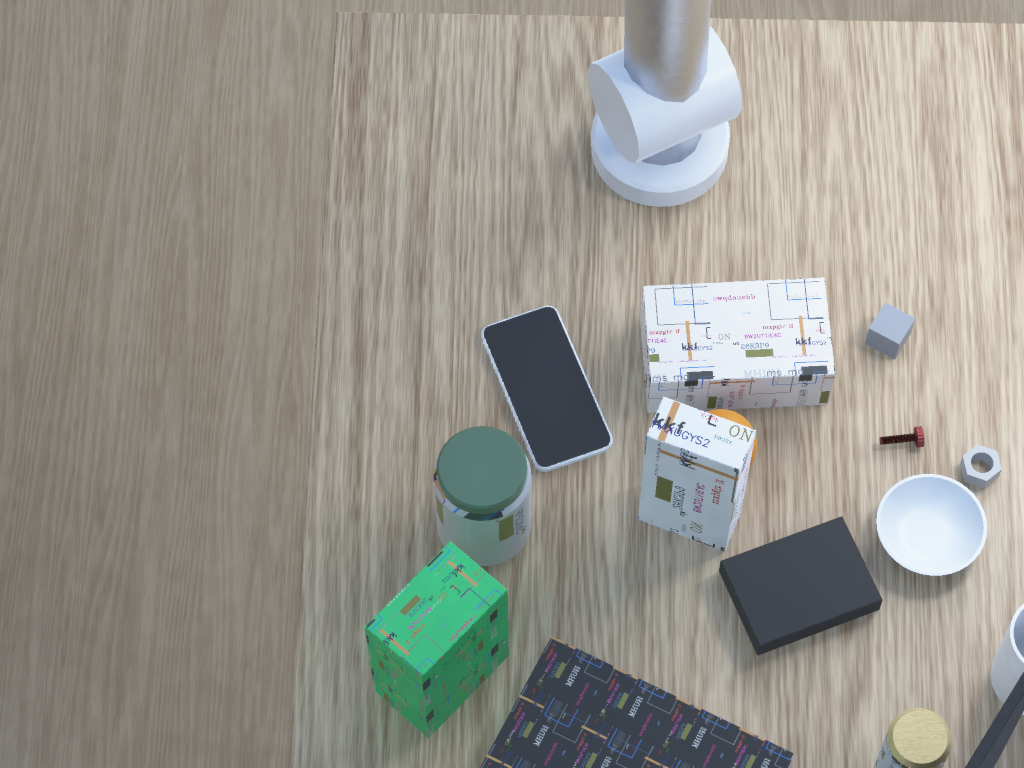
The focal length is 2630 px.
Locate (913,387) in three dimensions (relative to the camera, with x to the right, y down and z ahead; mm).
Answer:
(374, 3, 2446)

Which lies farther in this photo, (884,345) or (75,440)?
(75,440)

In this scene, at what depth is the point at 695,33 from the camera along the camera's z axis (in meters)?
2.336

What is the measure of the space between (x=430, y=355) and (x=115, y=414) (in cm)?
85.7

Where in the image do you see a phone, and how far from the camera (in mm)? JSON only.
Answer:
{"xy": [546, 388], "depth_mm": 2438}

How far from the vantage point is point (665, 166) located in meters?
2.511

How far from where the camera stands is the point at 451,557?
2.201m

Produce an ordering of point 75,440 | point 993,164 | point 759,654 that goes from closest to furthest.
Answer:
point 759,654
point 993,164
point 75,440

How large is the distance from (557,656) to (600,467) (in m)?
0.196

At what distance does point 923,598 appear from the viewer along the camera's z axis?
2.354 metres

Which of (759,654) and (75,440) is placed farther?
(75,440)

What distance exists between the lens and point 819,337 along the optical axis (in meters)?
2.397

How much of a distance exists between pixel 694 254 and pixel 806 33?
0.910 ft

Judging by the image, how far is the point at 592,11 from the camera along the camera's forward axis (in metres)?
3.468

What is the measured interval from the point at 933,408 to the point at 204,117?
1298mm

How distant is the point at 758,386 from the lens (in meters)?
2.395

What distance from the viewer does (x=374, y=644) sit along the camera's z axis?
7.198 ft

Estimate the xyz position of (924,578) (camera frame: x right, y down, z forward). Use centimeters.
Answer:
(37.1, 17.5, 236.2)

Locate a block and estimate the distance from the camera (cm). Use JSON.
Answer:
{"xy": [890, 330], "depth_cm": 243.6}
